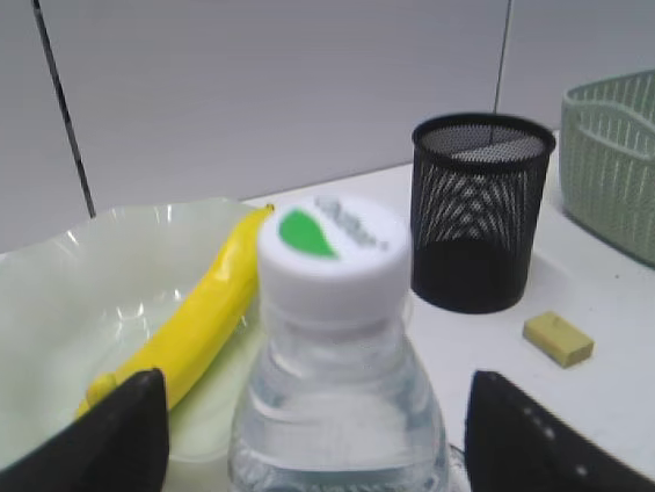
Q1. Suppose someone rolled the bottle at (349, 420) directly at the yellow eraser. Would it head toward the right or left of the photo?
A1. Right

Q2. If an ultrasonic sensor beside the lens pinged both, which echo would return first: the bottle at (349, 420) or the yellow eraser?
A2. The bottle

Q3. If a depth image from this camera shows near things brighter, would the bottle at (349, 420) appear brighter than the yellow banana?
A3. Yes

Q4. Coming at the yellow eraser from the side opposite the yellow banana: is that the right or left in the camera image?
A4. Right

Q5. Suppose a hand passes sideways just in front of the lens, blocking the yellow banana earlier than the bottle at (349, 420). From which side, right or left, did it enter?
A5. Left

